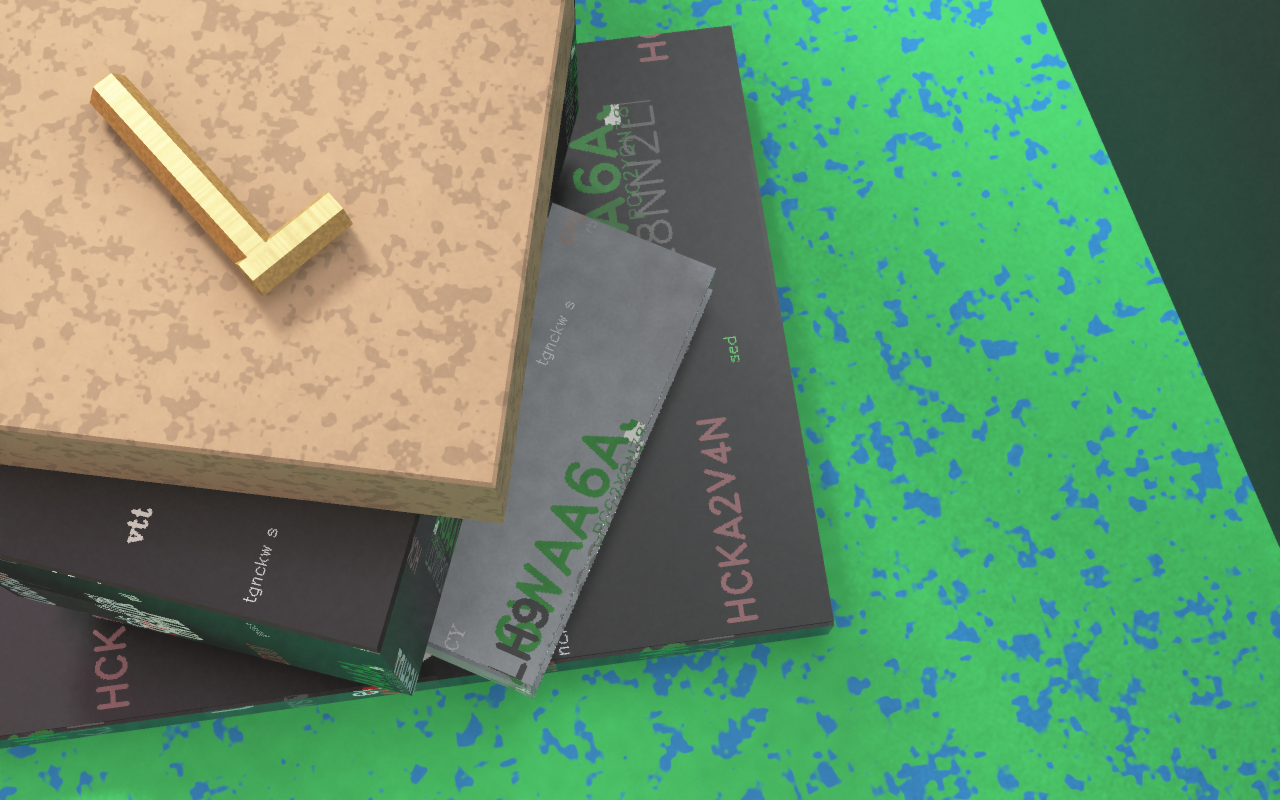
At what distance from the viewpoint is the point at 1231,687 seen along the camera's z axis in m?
0.471

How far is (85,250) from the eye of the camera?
0.359 meters

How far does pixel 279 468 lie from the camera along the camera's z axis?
353 mm

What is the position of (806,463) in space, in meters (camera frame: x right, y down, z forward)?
(0.043, 0.017, 0.470)

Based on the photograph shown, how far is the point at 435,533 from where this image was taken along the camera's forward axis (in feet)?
1.334

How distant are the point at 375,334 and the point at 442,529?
0.245ft

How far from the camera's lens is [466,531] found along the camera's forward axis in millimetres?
446

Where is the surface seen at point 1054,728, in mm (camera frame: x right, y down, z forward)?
(107, 85, 467)

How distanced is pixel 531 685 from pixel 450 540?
1.58 inches

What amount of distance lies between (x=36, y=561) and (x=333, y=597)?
0.062 meters

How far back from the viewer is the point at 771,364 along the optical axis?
47.8cm

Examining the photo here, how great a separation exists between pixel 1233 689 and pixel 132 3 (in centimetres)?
31.8

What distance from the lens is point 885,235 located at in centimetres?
50.5

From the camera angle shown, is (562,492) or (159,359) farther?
(562,492)

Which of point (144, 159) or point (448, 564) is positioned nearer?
point (144, 159)

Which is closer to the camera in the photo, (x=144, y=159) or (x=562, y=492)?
(x=144, y=159)

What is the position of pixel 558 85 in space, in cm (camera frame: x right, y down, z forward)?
(-1.7, -6.7, 38.6)

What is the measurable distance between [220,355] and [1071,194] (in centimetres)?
26.1

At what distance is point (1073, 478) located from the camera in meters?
0.486

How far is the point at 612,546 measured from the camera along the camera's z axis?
463mm

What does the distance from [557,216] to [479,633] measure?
110 millimetres
